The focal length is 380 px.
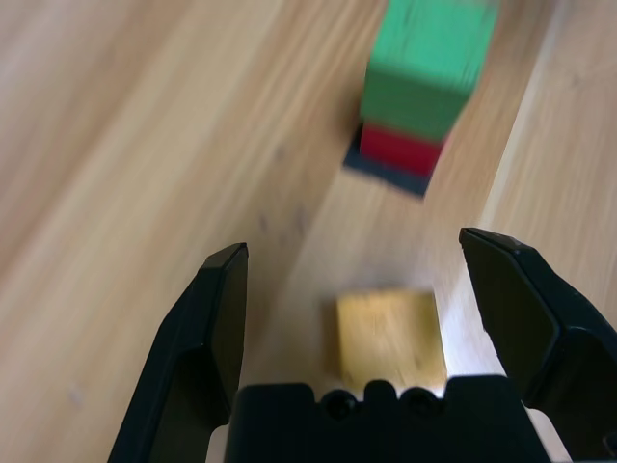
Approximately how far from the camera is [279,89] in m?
0.233

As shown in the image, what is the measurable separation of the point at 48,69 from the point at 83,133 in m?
0.054

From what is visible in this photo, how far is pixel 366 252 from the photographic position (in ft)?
0.662

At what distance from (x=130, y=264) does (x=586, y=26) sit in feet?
1.006

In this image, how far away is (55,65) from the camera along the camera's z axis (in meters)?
0.241

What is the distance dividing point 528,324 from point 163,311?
16.9 centimetres

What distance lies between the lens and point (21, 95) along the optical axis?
0.234m

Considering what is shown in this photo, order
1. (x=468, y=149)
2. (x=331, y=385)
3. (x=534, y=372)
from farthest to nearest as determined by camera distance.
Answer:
(x=468, y=149) > (x=331, y=385) > (x=534, y=372)

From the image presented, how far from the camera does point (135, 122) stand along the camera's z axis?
22.9cm

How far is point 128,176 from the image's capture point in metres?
0.219

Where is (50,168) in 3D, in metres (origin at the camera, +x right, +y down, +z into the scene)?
(-0.153, -0.038, 0.221)

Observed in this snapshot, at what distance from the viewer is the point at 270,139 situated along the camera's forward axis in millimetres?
223

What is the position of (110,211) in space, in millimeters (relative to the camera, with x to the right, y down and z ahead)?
(-113, -12, 213)

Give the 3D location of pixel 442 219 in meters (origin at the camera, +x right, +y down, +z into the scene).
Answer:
(0.071, -0.008, 0.205)

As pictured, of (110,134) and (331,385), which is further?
(110,134)

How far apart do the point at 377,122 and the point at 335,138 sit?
0.146ft

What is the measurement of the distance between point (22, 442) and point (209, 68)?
225 millimetres

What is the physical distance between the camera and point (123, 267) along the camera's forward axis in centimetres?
20.3

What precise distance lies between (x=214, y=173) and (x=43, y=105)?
0.393ft

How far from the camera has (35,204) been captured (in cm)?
21.5

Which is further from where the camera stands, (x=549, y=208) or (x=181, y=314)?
(x=549, y=208)

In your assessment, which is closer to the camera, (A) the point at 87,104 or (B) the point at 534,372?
(B) the point at 534,372

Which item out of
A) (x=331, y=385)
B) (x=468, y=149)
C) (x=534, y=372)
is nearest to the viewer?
(x=534, y=372)
